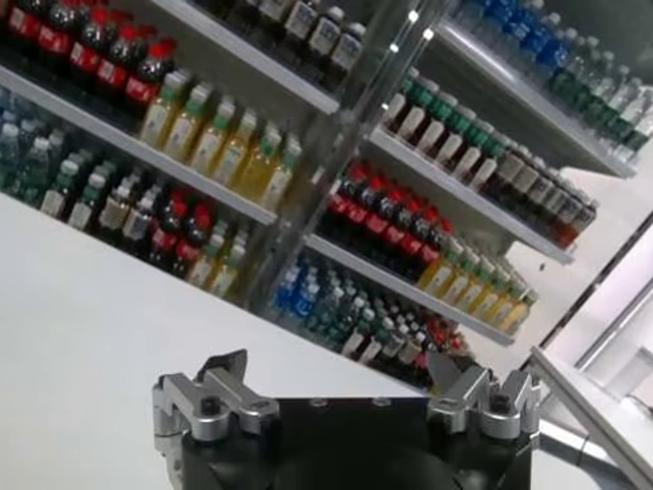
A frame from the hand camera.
1. What's the distance between pixel (535,328) and pixel (334,147)?
(1) 0.9m
(2) 5.6m
(3) 3.1m
(4) 1.7m
4
2. What's the distance between pixel (402,322) and pixel (432,56)?
(1) 0.9m
(2) 0.6m
1
3. What's the distance between pixel (101,225) and pixel (11,416)?
(1) 0.1m
(2) 1.0m
(3) 0.5m
(4) 0.3m
2
